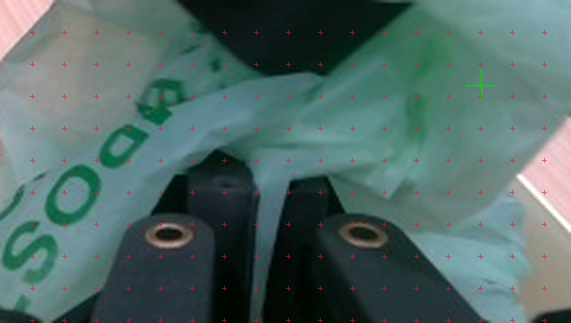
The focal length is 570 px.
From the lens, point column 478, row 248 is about 4.4 in away.
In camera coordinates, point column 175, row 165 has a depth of 3.4 in.
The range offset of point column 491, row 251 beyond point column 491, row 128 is 0.9 in.
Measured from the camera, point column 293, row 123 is 3.5 in away.
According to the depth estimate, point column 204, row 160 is 3.4 in from the camera.
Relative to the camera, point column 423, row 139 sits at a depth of 3.7 in.
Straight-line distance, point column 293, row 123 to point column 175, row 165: 0.7 in.
